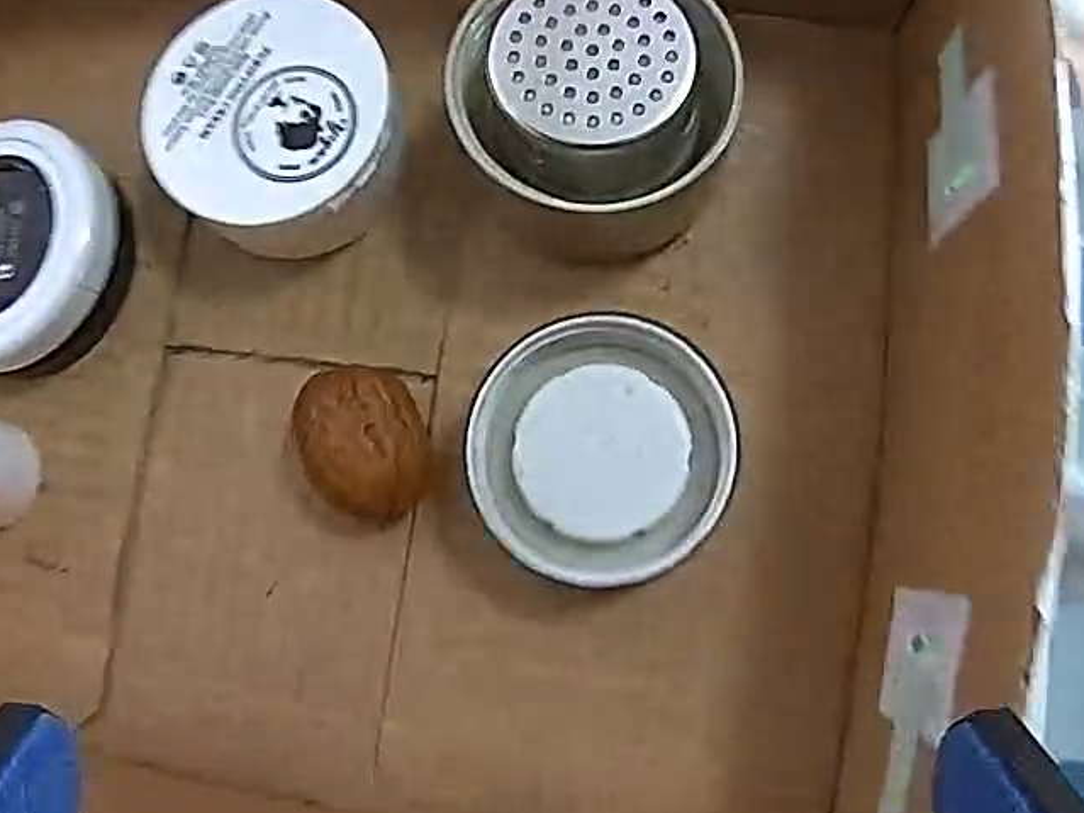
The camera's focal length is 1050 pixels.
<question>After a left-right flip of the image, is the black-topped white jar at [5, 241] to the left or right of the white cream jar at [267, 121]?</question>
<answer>right</answer>
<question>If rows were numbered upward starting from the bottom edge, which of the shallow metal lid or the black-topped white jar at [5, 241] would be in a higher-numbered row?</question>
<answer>the black-topped white jar</answer>
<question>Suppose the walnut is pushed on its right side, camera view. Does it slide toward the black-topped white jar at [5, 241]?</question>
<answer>yes</answer>
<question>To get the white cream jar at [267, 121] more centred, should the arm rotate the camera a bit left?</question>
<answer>yes</answer>
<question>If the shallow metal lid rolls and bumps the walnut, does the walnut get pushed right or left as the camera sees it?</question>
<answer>left</answer>
